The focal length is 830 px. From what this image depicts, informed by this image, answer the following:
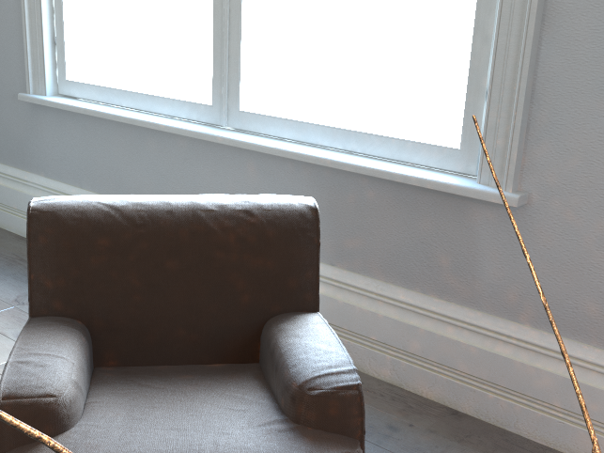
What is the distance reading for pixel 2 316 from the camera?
3.38 m

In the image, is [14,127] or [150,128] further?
[14,127]

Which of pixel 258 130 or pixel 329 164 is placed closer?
pixel 329 164

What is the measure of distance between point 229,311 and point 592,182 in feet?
3.61

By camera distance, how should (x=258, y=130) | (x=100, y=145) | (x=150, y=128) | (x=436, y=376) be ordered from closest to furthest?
(x=436, y=376), (x=258, y=130), (x=150, y=128), (x=100, y=145)

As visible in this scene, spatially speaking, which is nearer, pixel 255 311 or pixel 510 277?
pixel 255 311

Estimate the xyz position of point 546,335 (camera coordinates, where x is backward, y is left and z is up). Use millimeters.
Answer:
(-2621, -751, -339)

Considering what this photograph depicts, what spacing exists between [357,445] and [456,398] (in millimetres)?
1115

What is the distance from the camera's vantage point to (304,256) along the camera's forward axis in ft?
7.47

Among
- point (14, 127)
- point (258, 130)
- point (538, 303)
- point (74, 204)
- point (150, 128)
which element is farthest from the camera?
point (14, 127)

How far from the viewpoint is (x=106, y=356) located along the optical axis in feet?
7.27

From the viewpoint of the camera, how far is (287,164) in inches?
124

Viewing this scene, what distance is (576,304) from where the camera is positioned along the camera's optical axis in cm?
255

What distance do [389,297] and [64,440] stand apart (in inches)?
58.9

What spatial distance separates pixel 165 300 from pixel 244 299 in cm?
21

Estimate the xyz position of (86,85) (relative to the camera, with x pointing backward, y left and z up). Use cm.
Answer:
(-390, 101, 67)

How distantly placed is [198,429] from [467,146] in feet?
4.54

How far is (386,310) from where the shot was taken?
9.74ft

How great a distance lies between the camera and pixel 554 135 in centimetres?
250

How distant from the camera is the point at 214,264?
2.22 m

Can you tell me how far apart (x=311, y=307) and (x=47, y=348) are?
2.43 ft

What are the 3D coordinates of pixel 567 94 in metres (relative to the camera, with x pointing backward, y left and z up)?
(-2.45, -0.75, 0.37)

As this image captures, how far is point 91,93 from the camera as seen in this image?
3890 mm
